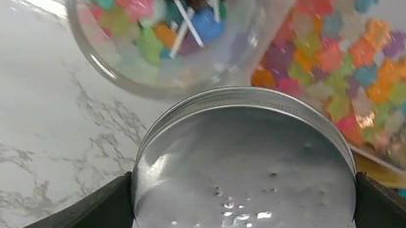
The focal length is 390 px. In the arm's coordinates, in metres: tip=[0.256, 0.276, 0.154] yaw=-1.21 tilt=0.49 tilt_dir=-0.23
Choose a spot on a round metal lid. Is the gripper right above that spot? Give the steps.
Round metal lid: at (231, 162)
Going straight down, the gripper lands at: (243, 187)
Gap right in the picture ≈ -0.005 m
Gap up in the picture ≈ 0.014 m
Picture right, in the arm's axes = (cos(yaw), sin(yaw)) = (cos(-1.21), sin(-1.21)) = (0.353, -0.936)
Picture up, in the arm's axes = (-sin(yaw), cos(yaw)) = (0.936, 0.353)
Move = gap right * picture right + gap up * picture up = -0.005 * (0.353, -0.936) + 0.014 * (0.936, 0.353) = (0.011, 0.010) m
New position = tip + move = (0.256, 0.276) + (0.011, 0.010) = (0.267, 0.286) m
Length of the move = sqrt(0.011^2 + 0.010^2) = 0.015 m
Lined up (within 0.02 m)? 0.015 < 0.02, so yes
